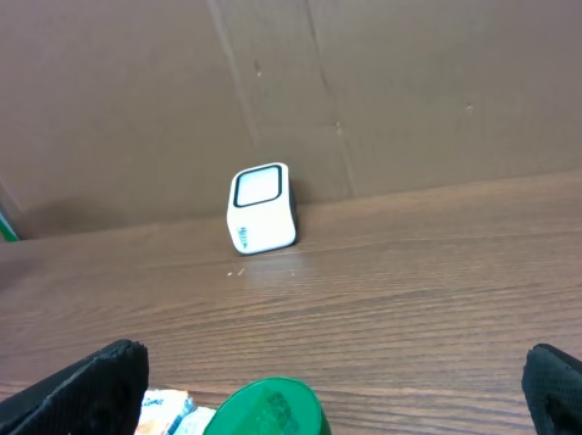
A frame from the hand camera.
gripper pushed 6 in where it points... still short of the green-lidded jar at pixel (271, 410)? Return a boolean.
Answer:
false
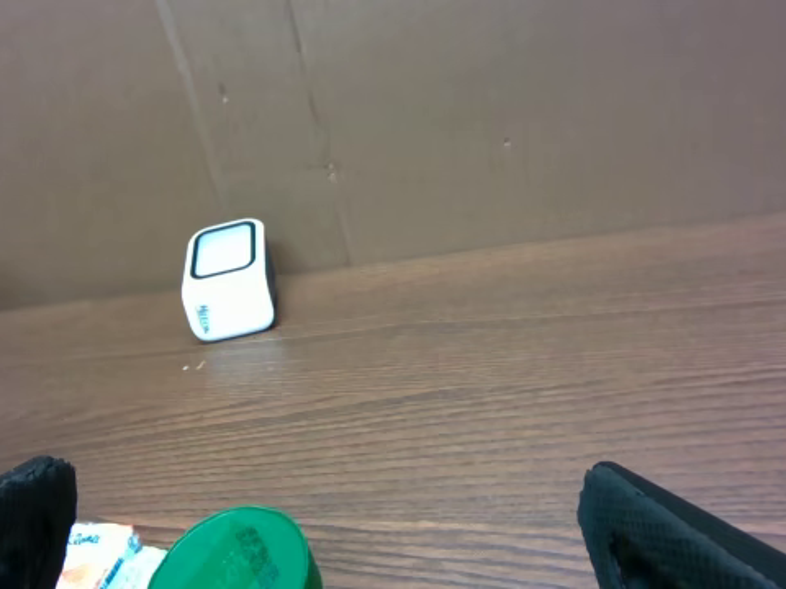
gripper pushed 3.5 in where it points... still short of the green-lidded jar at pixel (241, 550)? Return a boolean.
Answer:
false
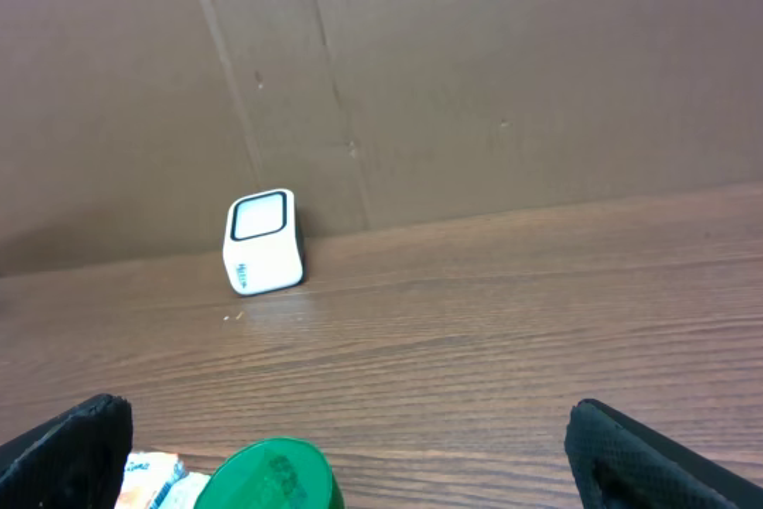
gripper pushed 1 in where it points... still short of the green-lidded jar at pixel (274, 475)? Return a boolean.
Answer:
true
